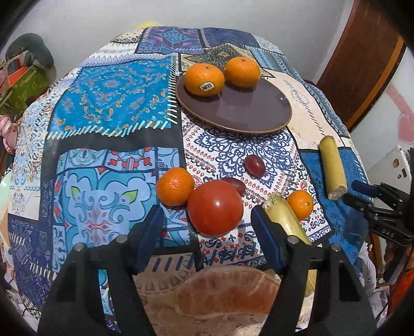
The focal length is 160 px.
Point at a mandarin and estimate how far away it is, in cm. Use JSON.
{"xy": [174, 186], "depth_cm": 13.3}
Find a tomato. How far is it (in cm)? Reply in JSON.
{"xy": [214, 207], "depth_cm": 11.6}
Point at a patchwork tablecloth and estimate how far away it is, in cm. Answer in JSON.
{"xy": [108, 98], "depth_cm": 20.7}
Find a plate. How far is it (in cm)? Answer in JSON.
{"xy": [248, 113], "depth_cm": 23.0}
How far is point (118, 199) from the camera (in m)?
0.138
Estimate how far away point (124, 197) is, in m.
0.143
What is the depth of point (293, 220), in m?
0.123
